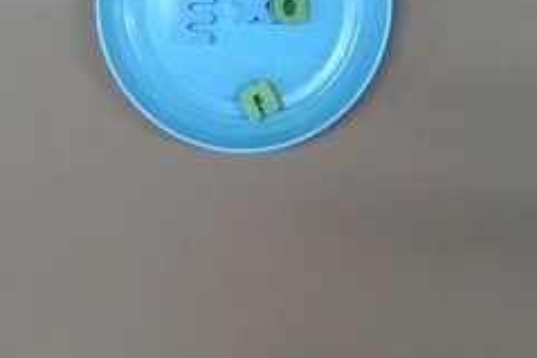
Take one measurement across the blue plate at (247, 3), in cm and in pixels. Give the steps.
True size ≈ 19.7 cm
Opposite edges: (97, 3), (389, 3)
Size in pixels = 389 - 97 = 292 px
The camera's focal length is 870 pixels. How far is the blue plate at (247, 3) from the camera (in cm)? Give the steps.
Depth = focal length × true size / size in pixels = 870 × 19.7 / 292 = 58.7 cm
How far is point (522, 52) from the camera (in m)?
0.61
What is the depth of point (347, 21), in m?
0.60
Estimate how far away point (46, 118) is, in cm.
62.7
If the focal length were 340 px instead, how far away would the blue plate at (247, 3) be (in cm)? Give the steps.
Depth = focal length × true size / size in pixels = 340 × 19.7 / 292 = 22.9 cm
